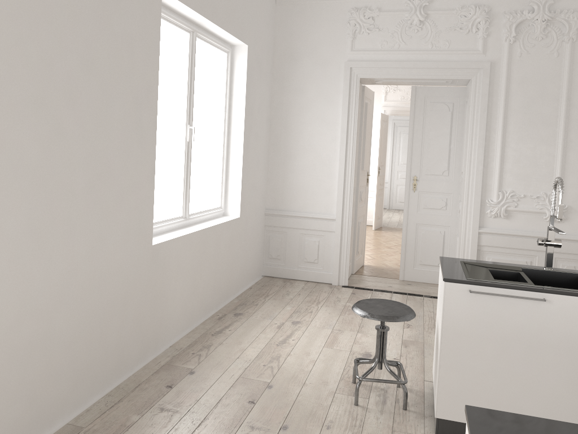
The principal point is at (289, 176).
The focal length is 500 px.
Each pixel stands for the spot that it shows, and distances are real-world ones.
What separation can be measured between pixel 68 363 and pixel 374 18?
460cm

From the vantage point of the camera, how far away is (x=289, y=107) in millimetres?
5946

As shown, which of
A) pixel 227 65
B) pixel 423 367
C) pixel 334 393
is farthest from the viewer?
pixel 227 65

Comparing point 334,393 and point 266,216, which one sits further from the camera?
point 266,216

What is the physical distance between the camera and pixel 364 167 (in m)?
6.49

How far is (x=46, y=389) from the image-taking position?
2574 mm

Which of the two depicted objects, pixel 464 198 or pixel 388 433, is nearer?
pixel 388 433

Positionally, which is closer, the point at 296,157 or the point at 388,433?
the point at 388,433

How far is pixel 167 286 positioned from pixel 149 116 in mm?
1299

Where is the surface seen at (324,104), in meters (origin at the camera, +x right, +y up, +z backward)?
(0.41, 0.85, -5.83)

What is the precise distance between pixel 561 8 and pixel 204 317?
4.72 m

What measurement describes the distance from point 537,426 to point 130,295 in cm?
264

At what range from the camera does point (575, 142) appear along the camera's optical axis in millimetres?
5171

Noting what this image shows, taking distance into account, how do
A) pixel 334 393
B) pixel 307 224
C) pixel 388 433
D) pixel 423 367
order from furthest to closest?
pixel 307 224
pixel 423 367
pixel 334 393
pixel 388 433

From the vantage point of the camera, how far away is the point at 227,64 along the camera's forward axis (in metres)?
5.09

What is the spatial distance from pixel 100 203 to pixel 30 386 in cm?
101

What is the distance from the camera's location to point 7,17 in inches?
86.2

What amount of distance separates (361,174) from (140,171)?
371 cm

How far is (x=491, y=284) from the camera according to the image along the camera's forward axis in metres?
2.67

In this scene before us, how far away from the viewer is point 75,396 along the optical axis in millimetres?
2812

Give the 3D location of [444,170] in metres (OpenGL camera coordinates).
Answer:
(1.88, 0.08, -6.04)

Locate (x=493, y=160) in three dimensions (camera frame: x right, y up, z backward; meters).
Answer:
(2.20, 0.18, -5.38)

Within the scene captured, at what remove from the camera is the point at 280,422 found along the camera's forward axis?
2822mm
